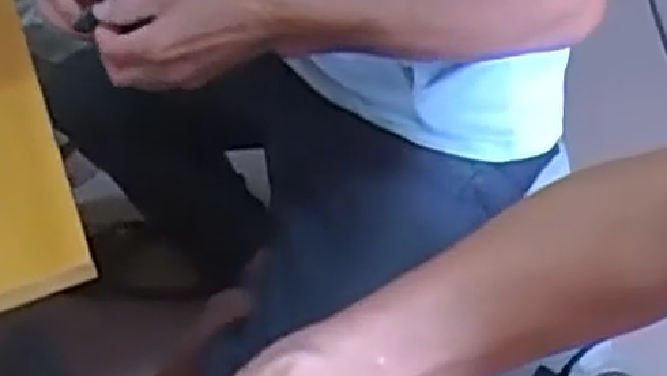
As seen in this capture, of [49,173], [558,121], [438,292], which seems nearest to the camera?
[438,292]

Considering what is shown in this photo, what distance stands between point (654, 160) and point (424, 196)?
0.45 metres

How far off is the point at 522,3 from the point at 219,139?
514 mm

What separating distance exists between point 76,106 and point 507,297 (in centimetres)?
95.2

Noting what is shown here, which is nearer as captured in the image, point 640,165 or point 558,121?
point 640,165

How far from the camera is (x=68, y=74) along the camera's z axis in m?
1.22

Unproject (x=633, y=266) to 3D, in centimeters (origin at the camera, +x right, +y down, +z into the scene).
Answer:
(11.8, 3.1, 39.6)

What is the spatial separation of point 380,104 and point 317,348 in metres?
0.54

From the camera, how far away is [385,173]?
0.87 meters

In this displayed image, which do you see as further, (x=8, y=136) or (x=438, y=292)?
(x=8, y=136)

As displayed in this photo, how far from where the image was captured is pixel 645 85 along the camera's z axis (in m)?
1.16

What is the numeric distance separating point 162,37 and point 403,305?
0.46 meters

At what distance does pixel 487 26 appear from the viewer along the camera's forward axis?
77.5cm

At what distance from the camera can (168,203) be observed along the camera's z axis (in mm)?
1317

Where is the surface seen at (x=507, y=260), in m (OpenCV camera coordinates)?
(0.068, 0.028, 0.395)

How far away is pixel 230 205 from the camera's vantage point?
4.108 ft

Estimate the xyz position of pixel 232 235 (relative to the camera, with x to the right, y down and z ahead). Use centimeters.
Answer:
(-12.2, 5.7, 126.9)

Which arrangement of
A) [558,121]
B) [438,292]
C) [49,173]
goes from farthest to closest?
[558,121]
[49,173]
[438,292]

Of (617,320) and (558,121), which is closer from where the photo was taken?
(617,320)

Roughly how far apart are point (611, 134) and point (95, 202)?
0.68 meters

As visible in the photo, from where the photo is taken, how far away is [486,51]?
801mm

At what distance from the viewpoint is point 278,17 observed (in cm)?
78.2

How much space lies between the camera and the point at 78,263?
0.68 meters
